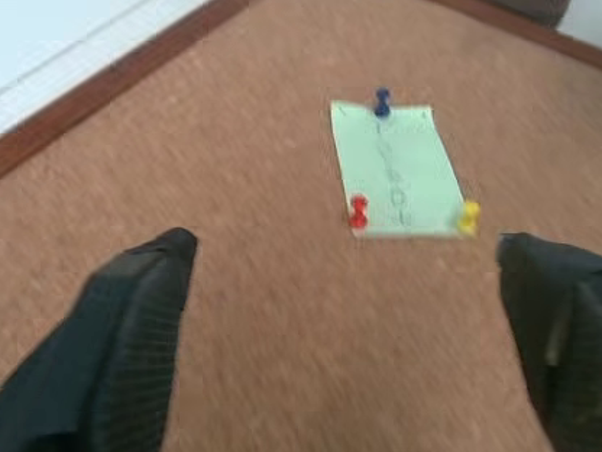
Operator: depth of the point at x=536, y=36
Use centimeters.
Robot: Approximately 33.4 centimeters.
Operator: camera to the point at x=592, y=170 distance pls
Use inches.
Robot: It's about 10.5 inches away.
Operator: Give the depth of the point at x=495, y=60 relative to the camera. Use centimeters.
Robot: Roughly 31.5 centimeters from the viewpoint.
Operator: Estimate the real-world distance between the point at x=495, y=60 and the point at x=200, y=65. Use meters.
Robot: About 0.163 meters.
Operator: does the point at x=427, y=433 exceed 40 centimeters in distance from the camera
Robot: No.
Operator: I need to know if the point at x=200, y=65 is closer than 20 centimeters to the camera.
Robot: No.
